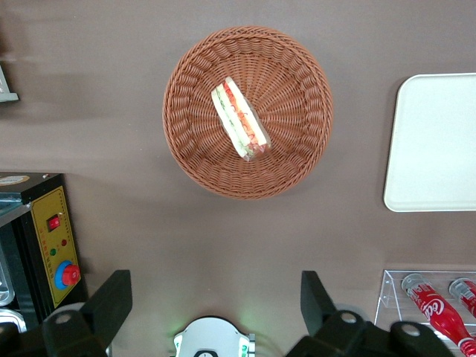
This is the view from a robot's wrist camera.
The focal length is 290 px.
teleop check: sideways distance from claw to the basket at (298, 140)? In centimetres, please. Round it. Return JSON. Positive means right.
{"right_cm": 13}
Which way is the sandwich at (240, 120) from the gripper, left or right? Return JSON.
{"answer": "right"}
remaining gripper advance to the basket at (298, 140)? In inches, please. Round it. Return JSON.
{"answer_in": 16}
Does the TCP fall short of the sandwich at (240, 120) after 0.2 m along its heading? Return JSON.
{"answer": true}
